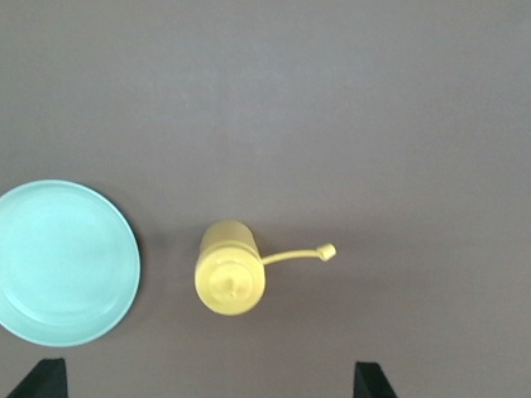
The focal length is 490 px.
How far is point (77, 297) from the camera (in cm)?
59.4
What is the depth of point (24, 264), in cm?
58.7
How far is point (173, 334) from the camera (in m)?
0.61
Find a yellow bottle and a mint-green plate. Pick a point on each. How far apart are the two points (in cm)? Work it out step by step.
Yellow bottle: pixel (228, 277), depth ≈ 41.9 cm
Mint-green plate: pixel (54, 248), depth ≈ 58.6 cm
Offset across the image ≈ 21.5 cm
Depth offset = 58.6 - 41.9 = 16.7 cm
Straight-line distance = √(offset across the image² + depth offset²) = √(21.5² + 16.7²) = 27.2 cm
